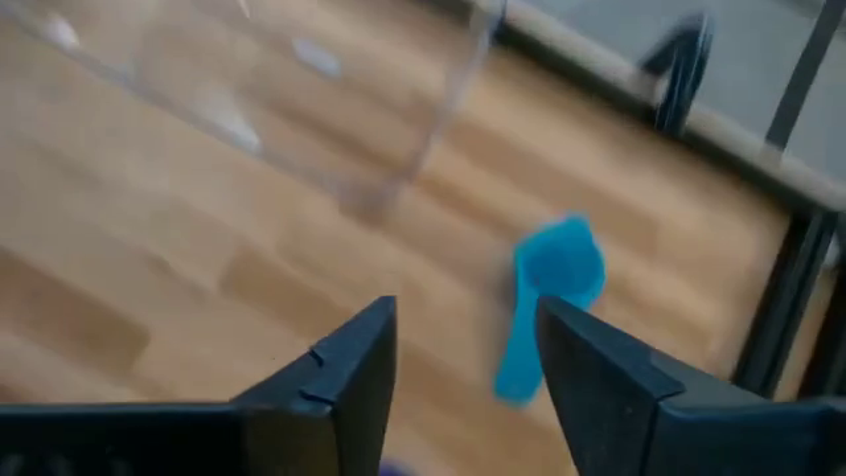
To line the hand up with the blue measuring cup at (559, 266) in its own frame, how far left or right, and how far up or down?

81 millimeters right / 70 millimeters down

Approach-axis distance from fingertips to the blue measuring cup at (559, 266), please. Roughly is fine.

185 millimeters

